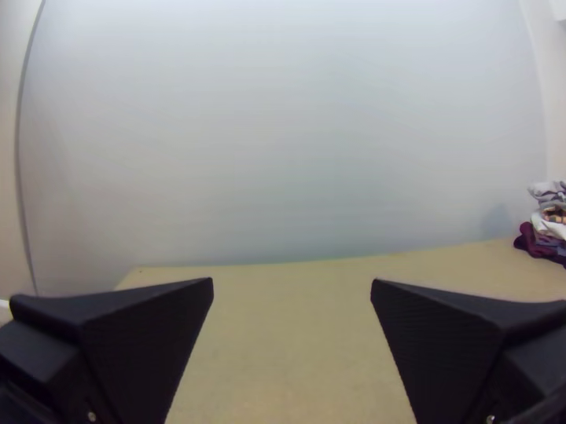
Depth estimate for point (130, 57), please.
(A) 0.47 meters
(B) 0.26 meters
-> A
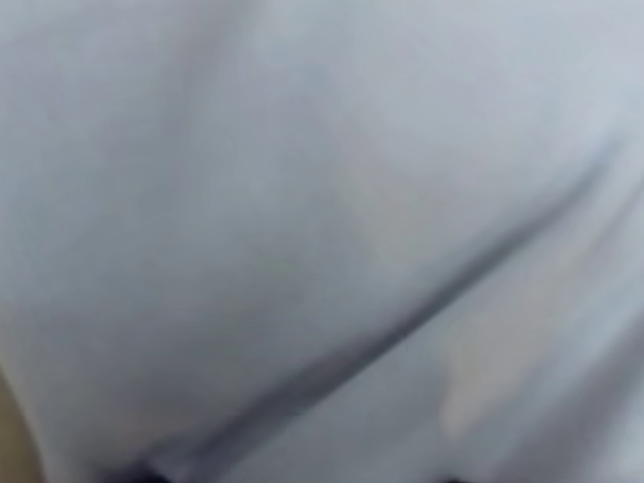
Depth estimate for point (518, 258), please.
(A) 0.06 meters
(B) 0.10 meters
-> B
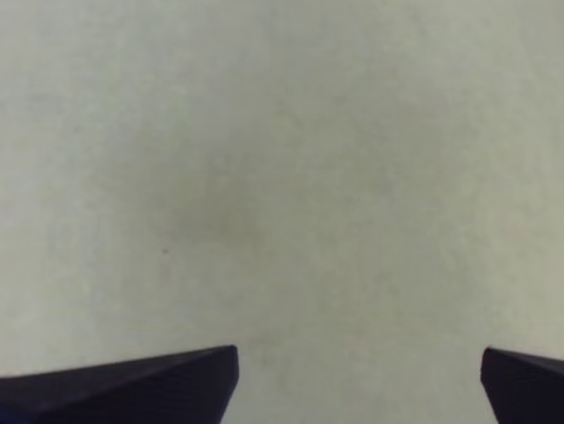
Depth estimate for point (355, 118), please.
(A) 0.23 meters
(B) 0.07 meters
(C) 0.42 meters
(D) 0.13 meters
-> A
